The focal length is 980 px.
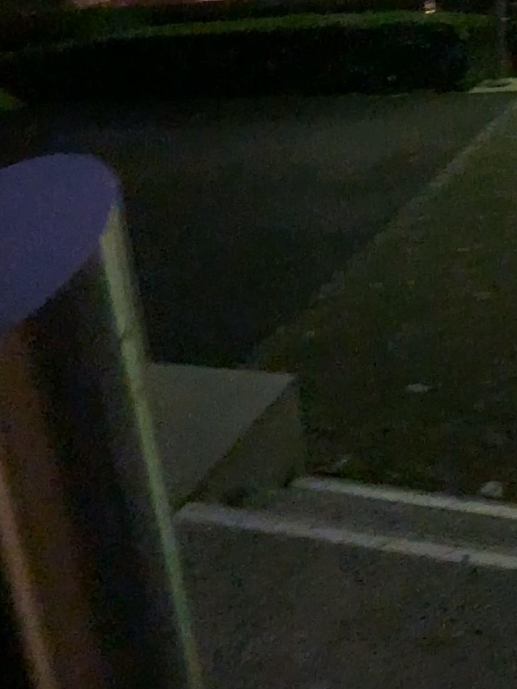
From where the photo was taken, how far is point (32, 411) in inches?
44.8

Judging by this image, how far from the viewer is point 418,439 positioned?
349 cm

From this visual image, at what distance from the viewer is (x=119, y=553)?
128 centimetres

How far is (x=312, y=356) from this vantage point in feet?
14.1

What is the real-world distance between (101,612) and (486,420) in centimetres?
254

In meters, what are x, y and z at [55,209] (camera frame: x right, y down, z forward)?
(-0.26, -0.17, 1.26)

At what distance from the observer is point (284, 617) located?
203 centimetres

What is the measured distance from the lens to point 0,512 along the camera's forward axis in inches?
45.7

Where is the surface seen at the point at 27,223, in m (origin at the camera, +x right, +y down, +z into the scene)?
(-0.29, -0.15, 1.26)

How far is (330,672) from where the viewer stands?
73.3 inches

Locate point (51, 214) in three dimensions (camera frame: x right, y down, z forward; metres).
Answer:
(-0.26, -0.16, 1.26)

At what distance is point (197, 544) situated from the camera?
7.70ft

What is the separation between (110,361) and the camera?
47.9 inches

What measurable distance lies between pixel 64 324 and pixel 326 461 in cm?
229
